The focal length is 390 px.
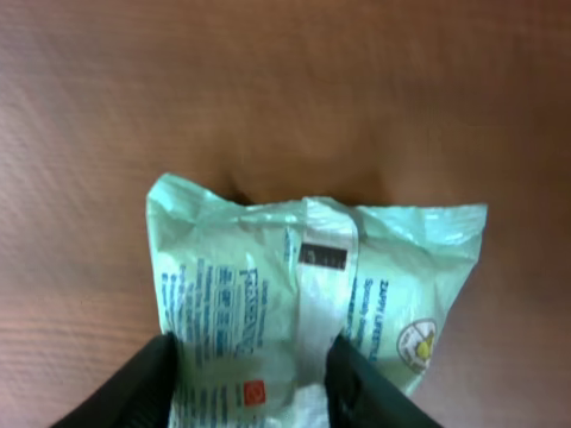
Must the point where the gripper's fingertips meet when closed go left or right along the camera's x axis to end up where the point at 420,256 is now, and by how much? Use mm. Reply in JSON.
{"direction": "right", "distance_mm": 43}

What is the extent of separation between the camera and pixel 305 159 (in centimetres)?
11.0

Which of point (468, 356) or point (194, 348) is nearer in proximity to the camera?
point (194, 348)

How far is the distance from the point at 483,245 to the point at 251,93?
0.271 ft

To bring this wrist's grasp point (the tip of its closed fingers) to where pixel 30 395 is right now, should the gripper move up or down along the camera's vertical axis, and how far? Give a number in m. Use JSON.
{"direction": "down", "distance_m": 0.020}

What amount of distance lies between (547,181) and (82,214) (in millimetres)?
136

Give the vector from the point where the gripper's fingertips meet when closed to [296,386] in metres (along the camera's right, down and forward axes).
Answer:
(0.012, 0.008, 0.000)

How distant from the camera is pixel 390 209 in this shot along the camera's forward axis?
108 mm

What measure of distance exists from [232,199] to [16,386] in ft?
0.284

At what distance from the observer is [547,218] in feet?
0.405

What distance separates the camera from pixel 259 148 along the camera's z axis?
108 millimetres

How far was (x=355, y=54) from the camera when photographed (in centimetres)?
10.8

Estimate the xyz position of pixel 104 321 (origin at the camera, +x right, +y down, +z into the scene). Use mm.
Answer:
(-54, 32, 109)

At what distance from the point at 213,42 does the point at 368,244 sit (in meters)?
0.067

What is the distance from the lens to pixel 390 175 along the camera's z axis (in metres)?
0.114

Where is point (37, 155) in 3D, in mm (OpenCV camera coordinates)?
(-68, -16, 99)

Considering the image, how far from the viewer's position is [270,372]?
9.3cm

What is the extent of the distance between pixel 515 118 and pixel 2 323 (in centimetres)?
16.1

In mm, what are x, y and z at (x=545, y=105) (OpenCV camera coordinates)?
(75, -31, 118)

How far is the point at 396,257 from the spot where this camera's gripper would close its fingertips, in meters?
0.044

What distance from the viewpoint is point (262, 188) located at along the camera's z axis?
11.0 cm

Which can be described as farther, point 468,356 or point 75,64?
point 468,356

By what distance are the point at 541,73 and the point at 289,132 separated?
0.074 metres

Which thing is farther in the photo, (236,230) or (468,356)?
(468,356)

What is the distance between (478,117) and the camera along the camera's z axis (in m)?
0.116
